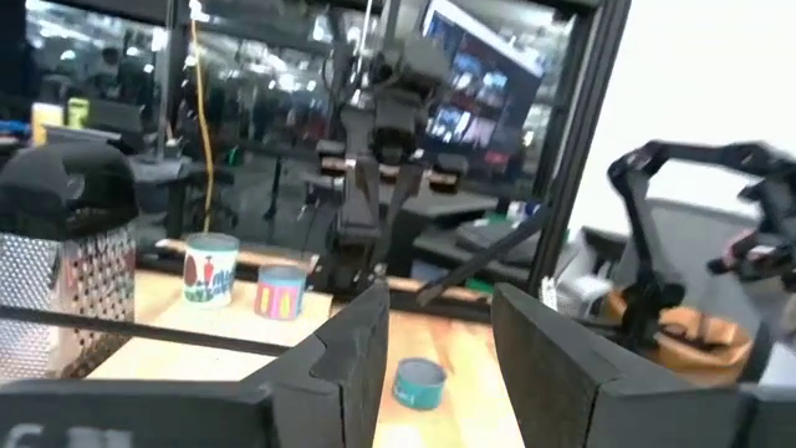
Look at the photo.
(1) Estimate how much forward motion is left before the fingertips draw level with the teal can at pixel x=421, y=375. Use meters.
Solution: The teal can at pixel x=421, y=375: 0.314 meters.
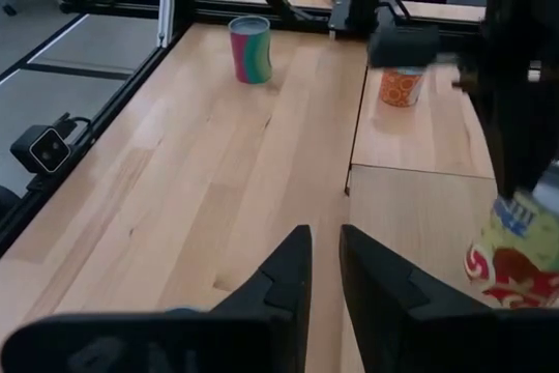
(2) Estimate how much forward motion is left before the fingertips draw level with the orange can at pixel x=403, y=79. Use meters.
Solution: The orange can at pixel x=403, y=79: 0.412 meters.
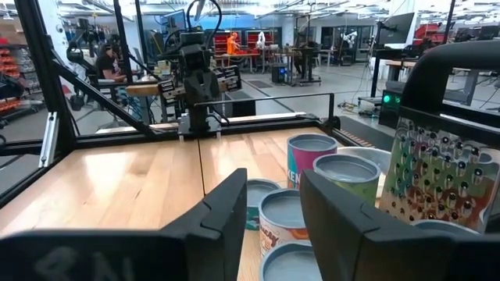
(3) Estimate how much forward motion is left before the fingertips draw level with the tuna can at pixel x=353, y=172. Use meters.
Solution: The tuna can at pixel x=353, y=172: 0.133 meters.
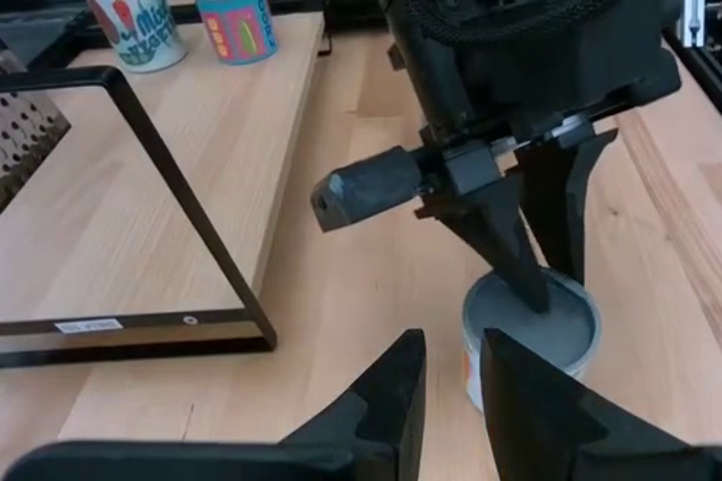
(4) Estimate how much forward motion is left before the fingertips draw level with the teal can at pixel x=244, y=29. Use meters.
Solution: The teal can at pixel x=244, y=29: 0.382 meters.
